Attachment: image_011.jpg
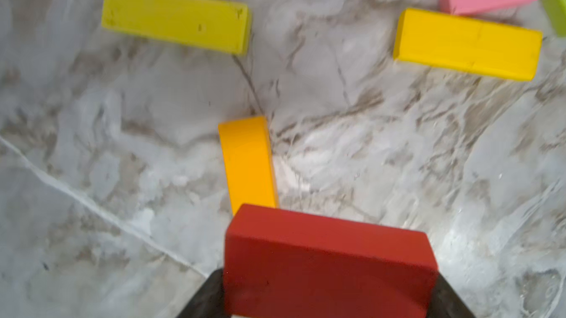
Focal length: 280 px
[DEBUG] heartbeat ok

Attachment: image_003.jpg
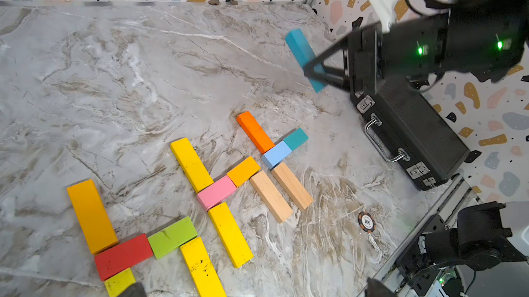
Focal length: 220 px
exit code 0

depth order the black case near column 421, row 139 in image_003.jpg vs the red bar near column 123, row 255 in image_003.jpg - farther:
The black case
